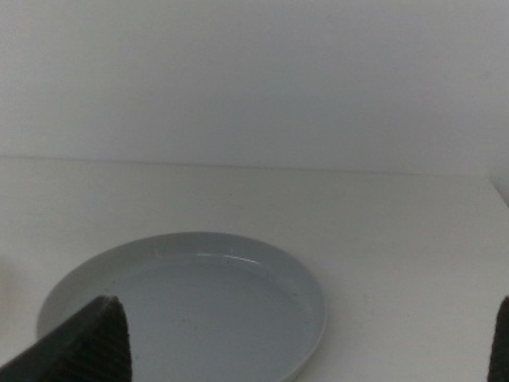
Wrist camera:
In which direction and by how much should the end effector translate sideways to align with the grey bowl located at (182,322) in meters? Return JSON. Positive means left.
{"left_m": 0.072}
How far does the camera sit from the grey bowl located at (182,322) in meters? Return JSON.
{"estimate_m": 0.404}
